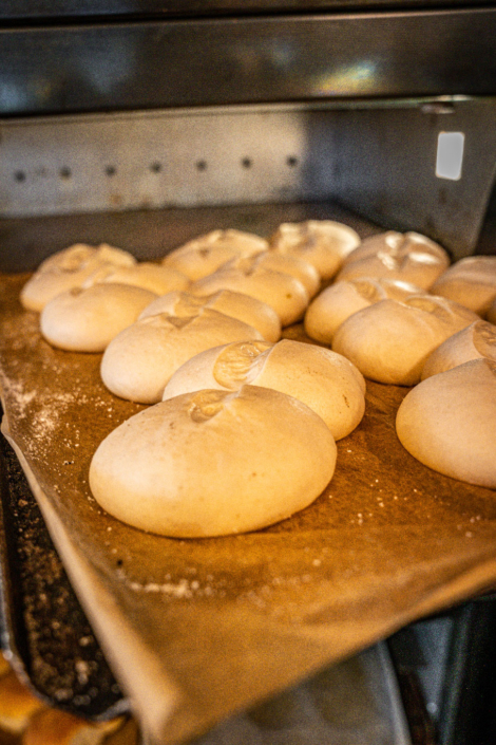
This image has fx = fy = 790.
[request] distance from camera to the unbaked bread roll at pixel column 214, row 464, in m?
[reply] Approx. 0.330 metres.
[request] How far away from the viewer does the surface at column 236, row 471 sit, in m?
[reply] Approx. 0.330 metres.
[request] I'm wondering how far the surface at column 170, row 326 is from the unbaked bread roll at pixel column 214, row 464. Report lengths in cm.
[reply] Approx. 13.4 centimetres.
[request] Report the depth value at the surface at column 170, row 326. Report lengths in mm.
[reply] Approx. 444 millimetres.
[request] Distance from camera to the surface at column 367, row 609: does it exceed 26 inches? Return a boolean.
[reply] False
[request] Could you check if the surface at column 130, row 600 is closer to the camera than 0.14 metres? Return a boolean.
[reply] False
